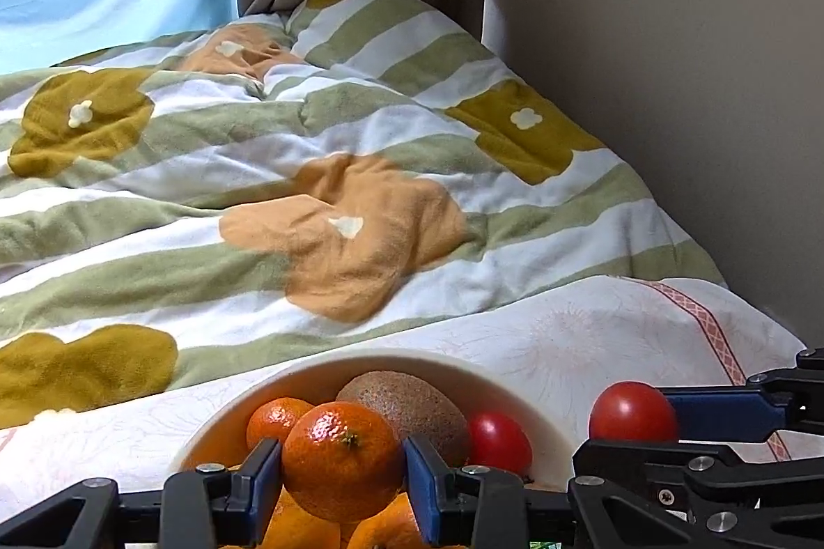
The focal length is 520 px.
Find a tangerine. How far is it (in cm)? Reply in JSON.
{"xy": [343, 458], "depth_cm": 13.2}
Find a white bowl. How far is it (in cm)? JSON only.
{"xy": [409, 368], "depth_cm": 24.2}
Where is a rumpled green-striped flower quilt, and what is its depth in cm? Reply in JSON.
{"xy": [214, 183], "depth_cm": 63.1}
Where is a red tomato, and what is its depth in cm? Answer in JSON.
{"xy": [499, 441], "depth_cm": 21.9}
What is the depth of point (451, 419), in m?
0.215
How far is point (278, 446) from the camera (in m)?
0.142
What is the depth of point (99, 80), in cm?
70.1
